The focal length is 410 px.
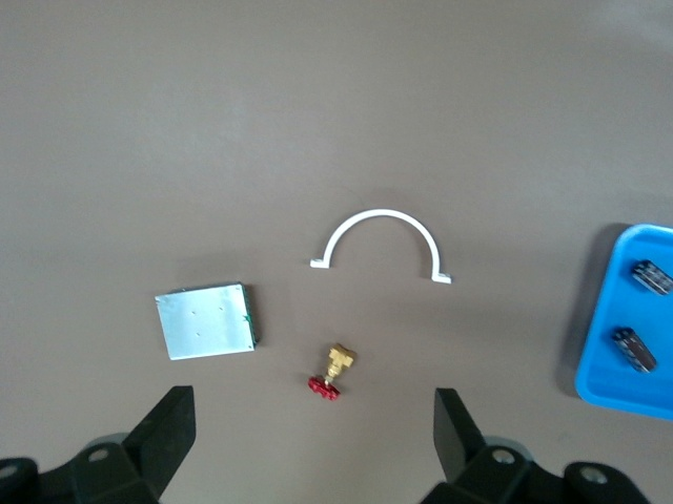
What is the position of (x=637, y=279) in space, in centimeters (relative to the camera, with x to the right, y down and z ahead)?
(40.1, 3.1, 54.3)

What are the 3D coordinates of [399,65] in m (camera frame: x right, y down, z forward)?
(0.081, -0.261, 0.555)

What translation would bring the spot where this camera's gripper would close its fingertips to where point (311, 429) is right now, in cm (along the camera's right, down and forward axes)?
(-3.4, 21.4, 48.1)

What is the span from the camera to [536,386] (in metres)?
0.611

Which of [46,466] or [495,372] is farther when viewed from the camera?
[46,466]

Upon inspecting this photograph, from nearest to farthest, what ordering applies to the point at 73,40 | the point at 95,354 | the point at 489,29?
the point at 489,29 → the point at 73,40 → the point at 95,354

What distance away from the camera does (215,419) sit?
653 millimetres

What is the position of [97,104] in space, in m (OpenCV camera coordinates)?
(-0.353, -0.222, 0.588)

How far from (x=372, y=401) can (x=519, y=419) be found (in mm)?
227

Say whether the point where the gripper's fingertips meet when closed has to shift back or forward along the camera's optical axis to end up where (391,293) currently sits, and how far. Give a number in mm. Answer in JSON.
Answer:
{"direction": "forward", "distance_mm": 439}

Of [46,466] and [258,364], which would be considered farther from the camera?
[46,466]

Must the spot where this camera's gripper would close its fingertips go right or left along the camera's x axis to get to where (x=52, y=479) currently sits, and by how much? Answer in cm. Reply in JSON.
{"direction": "left", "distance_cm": 6.3}

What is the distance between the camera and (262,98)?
572 mm

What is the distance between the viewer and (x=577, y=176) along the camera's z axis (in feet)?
1.843

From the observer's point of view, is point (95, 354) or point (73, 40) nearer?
point (73, 40)

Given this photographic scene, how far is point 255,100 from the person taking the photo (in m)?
0.573

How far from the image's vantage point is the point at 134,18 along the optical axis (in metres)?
0.566

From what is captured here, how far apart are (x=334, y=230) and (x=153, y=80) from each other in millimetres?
337

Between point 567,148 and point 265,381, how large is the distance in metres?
0.557

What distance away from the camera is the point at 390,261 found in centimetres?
59.6

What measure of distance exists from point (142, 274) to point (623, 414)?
0.760 metres

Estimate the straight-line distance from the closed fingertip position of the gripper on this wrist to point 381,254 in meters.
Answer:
0.442

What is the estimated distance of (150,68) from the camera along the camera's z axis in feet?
1.887

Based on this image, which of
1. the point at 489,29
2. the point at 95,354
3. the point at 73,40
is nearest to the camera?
the point at 489,29

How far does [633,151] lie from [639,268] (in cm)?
16.0

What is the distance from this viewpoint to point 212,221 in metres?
0.604

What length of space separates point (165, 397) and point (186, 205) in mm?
507
